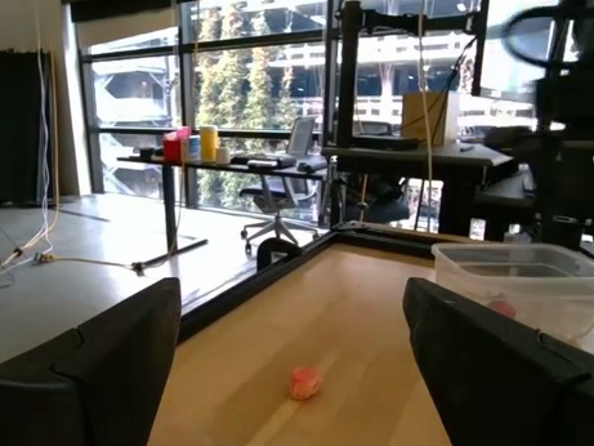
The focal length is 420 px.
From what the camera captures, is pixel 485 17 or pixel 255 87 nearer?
pixel 485 17

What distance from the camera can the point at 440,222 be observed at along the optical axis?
106.8cm

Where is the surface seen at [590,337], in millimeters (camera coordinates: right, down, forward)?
(335, 131, 507)

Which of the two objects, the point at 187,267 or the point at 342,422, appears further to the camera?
the point at 187,267

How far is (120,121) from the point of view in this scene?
13.603 ft

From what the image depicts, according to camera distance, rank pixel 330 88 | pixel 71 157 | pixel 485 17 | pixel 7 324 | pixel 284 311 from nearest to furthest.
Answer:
pixel 284 311
pixel 485 17
pixel 7 324
pixel 330 88
pixel 71 157

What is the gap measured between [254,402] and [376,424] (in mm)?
103

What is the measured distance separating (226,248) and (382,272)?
2.598m

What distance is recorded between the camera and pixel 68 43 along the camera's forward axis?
3.988 meters

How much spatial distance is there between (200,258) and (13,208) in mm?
2445

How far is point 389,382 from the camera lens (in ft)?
1.317

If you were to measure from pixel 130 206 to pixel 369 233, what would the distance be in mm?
3773

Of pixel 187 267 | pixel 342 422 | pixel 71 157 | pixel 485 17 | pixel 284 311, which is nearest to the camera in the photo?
pixel 342 422

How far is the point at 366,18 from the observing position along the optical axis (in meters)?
1.160

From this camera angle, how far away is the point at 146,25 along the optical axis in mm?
3691

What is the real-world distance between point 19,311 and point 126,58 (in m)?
2.785

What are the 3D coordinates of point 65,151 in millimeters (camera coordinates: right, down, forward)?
(-2412, -746, 4124)

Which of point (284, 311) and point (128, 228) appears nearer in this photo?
point (284, 311)

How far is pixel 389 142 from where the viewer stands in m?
1.185

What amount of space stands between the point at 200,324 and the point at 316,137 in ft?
9.282

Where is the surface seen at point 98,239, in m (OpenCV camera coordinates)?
(-1.609, 0.130, 3.240)

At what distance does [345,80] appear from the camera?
3.811ft

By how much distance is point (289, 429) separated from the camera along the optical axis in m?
0.331
